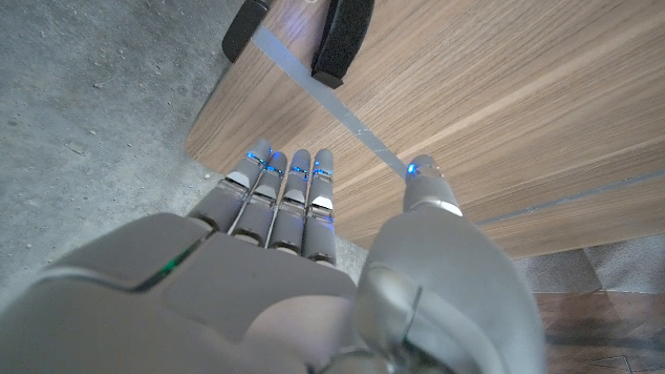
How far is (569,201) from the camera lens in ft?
1.271

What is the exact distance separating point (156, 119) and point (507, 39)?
1.382 ft

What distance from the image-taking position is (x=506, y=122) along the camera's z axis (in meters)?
0.273

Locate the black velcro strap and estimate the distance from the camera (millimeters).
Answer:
[344,37], 196 millimeters

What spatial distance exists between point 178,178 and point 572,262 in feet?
2.630

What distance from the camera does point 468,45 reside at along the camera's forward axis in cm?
21.1

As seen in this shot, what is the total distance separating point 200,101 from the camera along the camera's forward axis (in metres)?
0.393

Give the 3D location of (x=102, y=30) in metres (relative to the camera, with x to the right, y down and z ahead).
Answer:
(-0.314, -0.196, 0.315)

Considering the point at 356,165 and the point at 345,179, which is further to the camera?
the point at 345,179

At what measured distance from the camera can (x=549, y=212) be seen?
1.369ft

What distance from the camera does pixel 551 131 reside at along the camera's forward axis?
0.281 m

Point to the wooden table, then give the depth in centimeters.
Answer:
(499, 113), 26.5 centimeters

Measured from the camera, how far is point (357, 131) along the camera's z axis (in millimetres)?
293

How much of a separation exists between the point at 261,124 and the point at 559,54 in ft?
0.994

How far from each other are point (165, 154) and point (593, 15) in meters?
0.468

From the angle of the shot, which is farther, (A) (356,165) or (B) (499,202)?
(B) (499,202)

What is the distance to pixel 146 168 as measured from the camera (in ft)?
0.985

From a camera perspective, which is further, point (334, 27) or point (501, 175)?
point (501, 175)

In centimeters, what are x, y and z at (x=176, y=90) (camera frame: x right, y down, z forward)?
(-24.7, -14.0, 36.6)
